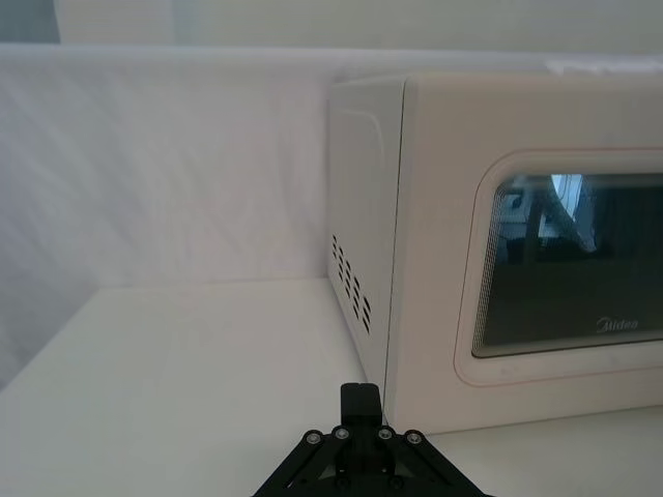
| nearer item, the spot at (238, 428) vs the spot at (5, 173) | the spot at (238, 428) |
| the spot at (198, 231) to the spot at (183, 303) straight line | 3.8 inches |
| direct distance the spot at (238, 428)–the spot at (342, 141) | 10.9 inches |
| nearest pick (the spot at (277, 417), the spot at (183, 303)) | the spot at (277, 417) |
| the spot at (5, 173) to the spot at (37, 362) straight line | 9.5 inches |
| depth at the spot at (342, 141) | 16.2 inches |
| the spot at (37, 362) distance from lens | 15.0 inches |
